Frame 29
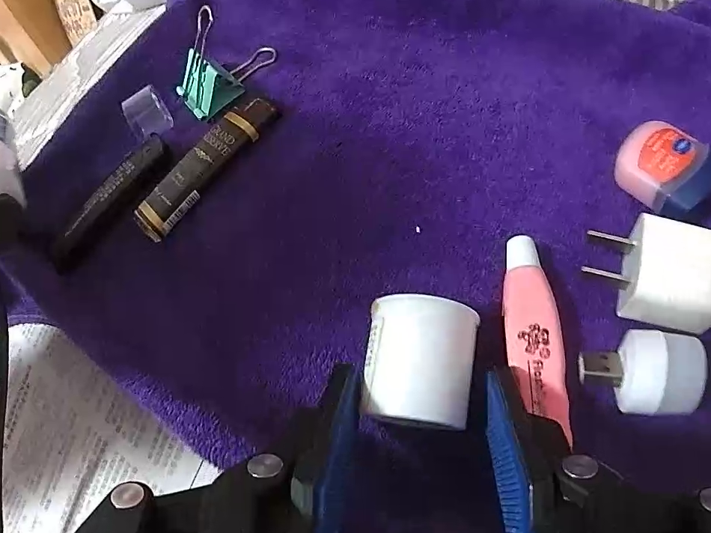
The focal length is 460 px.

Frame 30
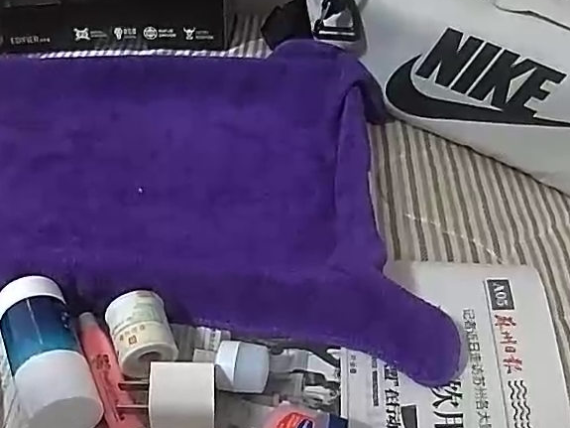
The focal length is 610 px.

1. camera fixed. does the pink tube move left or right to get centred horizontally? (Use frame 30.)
Right
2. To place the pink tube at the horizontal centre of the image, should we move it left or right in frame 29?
Left
